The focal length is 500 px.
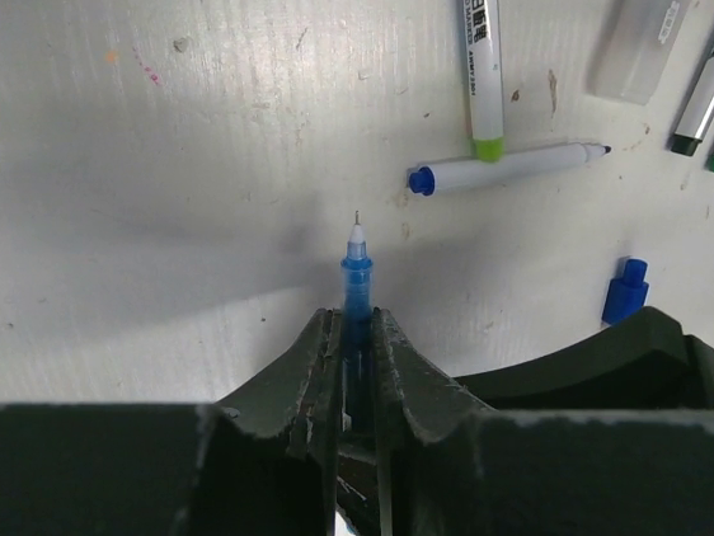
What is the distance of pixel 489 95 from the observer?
15.6cm

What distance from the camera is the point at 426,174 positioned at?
0.534 feet

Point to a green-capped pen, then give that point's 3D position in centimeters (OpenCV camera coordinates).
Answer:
(484, 51), at (3.9, -6.6, 14.9)

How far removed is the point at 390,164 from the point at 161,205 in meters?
0.07

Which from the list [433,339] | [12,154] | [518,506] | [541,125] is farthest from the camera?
[433,339]

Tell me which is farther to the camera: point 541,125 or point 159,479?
point 541,125

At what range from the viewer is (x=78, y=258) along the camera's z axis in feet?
0.45

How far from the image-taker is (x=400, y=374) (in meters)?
0.09

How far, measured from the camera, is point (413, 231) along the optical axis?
0.18 metres

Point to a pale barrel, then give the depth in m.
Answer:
(649, 19), 0.165 m

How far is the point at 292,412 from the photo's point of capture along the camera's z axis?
74mm

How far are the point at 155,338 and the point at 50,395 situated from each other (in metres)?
0.04

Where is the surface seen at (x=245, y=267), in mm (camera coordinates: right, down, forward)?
(-35, 0, 158)

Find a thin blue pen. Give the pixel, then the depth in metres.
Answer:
[357, 273], 0.136 metres

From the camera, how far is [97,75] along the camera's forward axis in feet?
0.40

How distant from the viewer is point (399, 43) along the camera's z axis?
147 mm

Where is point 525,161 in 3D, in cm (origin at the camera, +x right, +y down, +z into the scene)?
(6.0, -3.8, 17.6)

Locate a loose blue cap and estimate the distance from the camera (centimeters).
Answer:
(626, 290), 22.9 centimeters

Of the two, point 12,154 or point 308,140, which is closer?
point 12,154

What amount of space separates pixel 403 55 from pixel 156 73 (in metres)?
0.07

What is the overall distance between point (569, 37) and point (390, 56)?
0.07 meters
